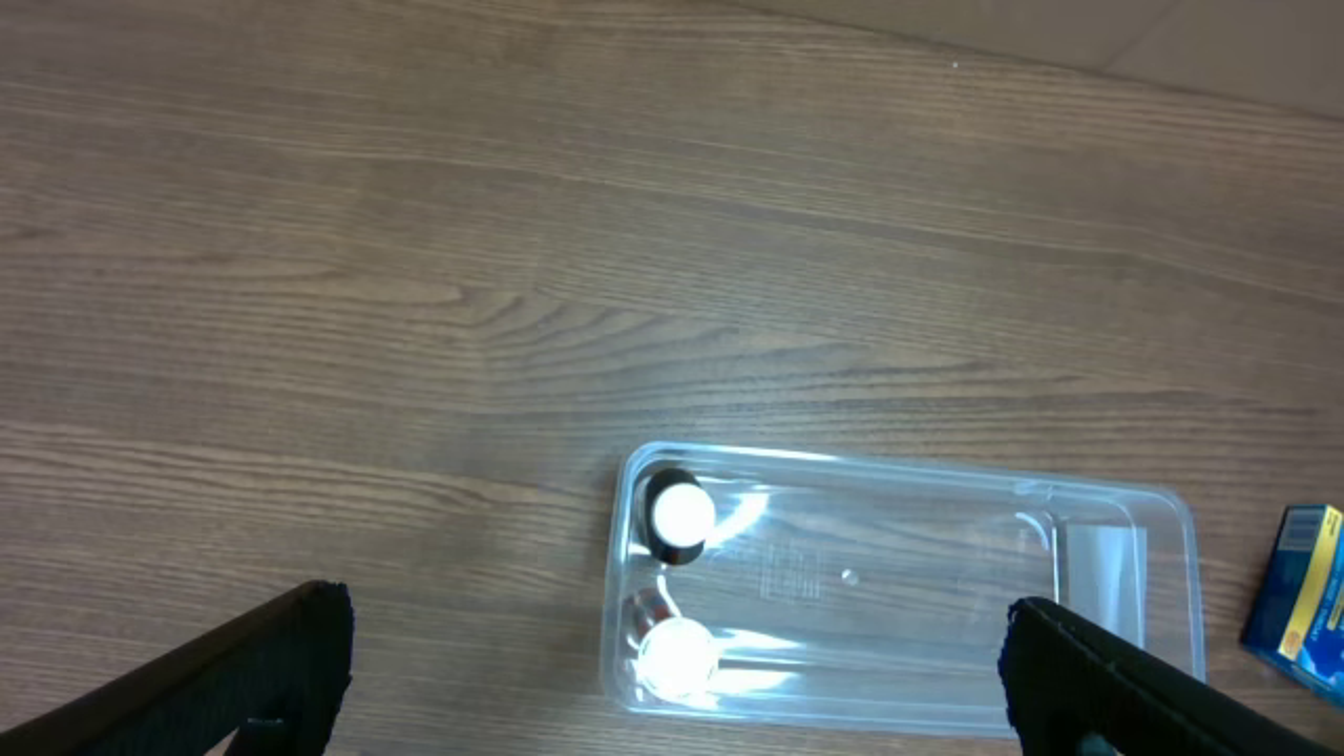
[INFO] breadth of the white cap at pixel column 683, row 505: 3 centimeters.
